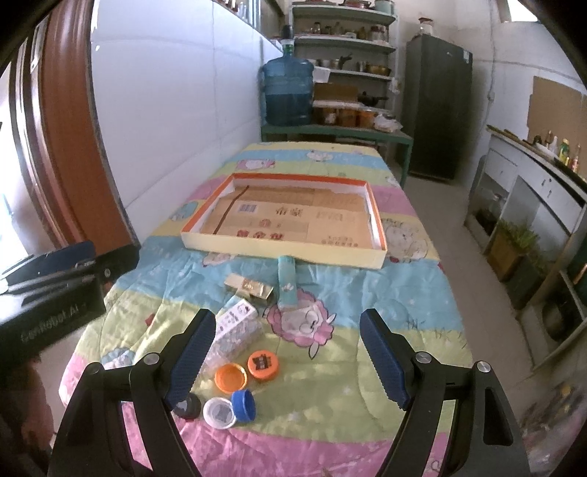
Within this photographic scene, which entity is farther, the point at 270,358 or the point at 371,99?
the point at 371,99

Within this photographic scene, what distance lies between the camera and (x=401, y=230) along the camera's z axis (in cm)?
36.1

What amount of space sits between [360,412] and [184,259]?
301mm

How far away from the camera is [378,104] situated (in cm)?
179.7

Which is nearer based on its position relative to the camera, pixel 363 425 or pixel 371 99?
pixel 363 425

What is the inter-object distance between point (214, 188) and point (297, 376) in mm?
446

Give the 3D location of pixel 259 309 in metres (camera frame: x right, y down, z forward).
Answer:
(-0.035, 0.068, 0.252)

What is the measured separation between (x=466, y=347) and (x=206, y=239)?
0.376 metres

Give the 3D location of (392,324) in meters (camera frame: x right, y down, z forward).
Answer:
(0.117, 0.083, 0.229)

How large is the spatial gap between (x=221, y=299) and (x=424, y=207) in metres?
1.657

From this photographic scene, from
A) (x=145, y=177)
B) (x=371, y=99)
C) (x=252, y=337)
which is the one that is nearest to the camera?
(x=252, y=337)

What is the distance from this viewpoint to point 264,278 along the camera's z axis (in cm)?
28.7

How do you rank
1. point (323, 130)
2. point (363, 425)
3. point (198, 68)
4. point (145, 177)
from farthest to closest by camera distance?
point (323, 130) → point (198, 68) → point (145, 177) → point (363, 425)

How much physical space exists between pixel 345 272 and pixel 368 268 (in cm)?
3.6

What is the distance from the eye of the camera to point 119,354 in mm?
192

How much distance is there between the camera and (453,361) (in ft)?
0.595

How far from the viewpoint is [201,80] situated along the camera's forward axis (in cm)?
43.7

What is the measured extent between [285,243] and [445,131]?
223.5 centimetres

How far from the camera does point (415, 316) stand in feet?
0.766

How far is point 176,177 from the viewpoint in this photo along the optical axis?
0.434 meters

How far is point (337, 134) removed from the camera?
1.030 m

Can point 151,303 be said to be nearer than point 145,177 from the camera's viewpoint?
Yes

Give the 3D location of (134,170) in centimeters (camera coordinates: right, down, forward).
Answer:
(-26.8, -13.9, 30.4)
